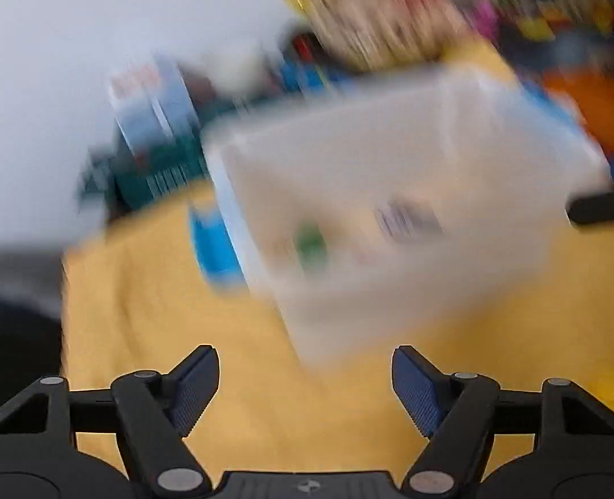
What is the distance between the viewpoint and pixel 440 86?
364 millimetres

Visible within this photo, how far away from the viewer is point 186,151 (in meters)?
0.516

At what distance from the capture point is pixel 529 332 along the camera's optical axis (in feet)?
1.004

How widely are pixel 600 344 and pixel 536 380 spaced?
2.77 inches

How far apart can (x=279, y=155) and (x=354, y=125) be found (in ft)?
0.238

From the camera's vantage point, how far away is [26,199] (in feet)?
2.156

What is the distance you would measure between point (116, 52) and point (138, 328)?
46.2 centimetres

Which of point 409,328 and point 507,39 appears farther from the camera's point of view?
point 507,39

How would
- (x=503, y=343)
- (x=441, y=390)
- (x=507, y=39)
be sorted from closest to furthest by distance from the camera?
(x=441, y=390), (x=503, y=343), (x=507, y=39)

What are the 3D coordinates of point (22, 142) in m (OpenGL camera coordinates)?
(-0.489, 0.185, -0.597)

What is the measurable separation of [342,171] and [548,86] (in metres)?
0.341

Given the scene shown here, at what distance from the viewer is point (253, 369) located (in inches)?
12.85

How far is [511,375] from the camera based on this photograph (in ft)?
0.913

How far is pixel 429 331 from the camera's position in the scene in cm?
32.9

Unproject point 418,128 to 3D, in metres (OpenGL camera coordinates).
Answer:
(0.107, 0.116, -0.387)

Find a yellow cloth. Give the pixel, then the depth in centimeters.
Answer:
(191, 309), 37.5 centimeters

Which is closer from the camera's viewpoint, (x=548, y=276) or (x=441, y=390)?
(x=441, y=390)

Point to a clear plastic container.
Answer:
[397,201]

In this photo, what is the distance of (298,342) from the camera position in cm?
29.1
